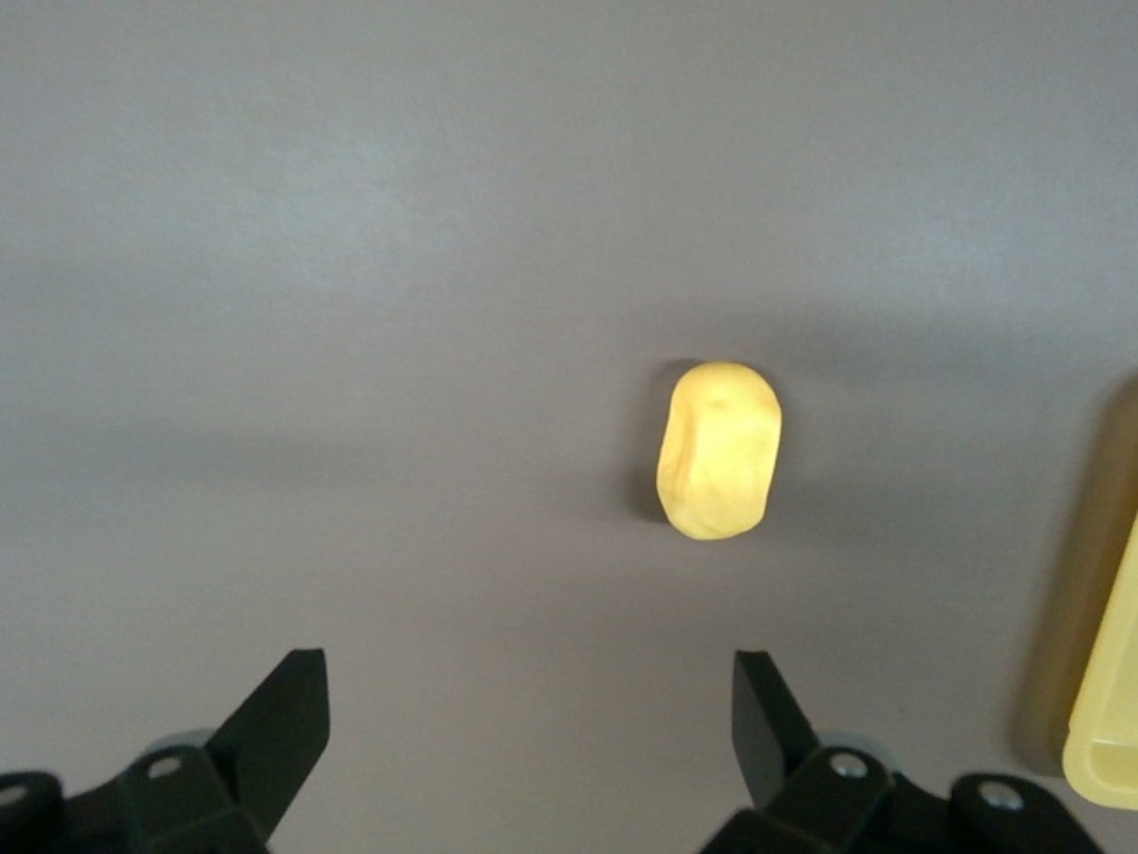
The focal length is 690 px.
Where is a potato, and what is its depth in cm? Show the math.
Position in the image: (721, 447)
Opposite edges: (700, 539), (738, 363)
Apparent size = sqrt((738 - 700)^2 + (539 - 363)^2) = 180 px
Physical size ≈ 8.8 cm
Depth = focal length * physical size / apparent size = 690 * 8.8 / 180 = 33.7 cm
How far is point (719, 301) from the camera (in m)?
0.361
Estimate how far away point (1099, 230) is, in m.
0.345
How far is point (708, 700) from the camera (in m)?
0.412
